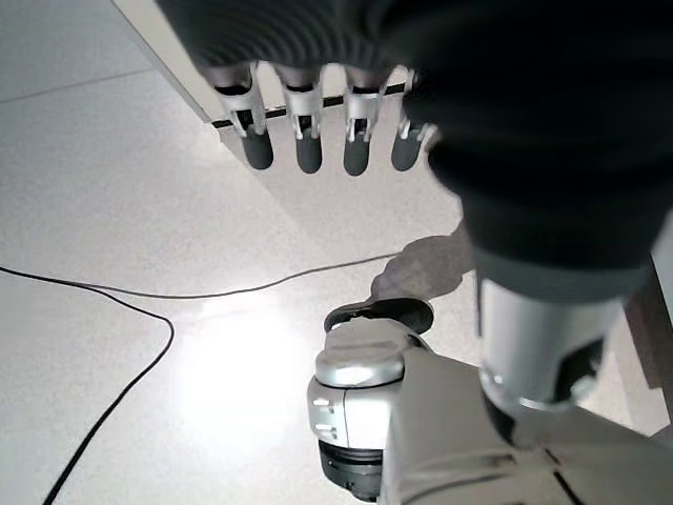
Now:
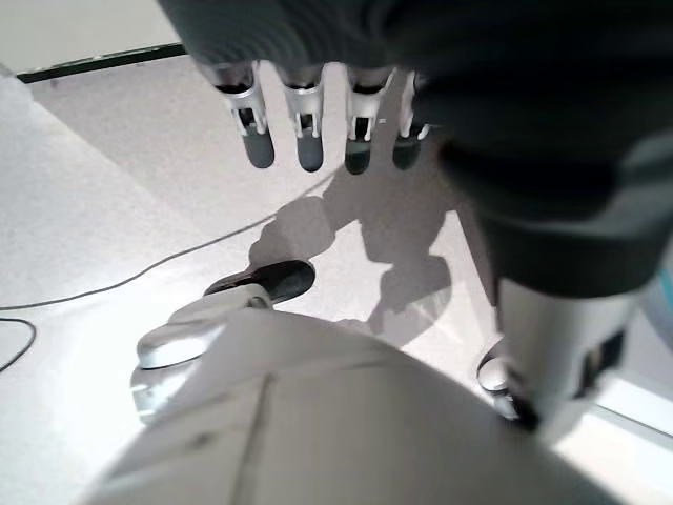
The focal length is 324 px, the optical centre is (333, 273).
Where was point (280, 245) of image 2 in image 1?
[401, 281]
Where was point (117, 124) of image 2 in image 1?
[279, 163]
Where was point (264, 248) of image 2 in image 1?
[385, 282]
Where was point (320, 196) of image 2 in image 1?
[447, 236]
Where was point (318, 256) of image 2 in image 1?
[438, 298]
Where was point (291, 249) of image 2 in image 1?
[411, 287]
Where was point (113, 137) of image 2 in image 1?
[274, 173]
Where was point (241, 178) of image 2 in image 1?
[370, 213]
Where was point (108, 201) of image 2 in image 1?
[262, 225]
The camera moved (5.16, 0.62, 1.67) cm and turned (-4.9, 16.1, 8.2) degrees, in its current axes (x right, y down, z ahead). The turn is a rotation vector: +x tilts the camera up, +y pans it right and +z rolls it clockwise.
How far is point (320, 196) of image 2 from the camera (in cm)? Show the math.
Same point in image 1: (447, 236)
Lens distortion: small
Corrected for the turn = (447, 236) rotated by (4.9, -16.1, -8.2) degrees = (345, 201)
Parallax in x = 345 - 320 = 25 px
Pixels from centre = 345 - 333 = 12 px
Depth = (focal length · move right - pixels from centre · move ahead) / parallax = (324 · 5.16 - 12 · 1.67) / 25 = (1671.84 - 20.04) / 25 = 1651.8 / 25 = 66.1 cm
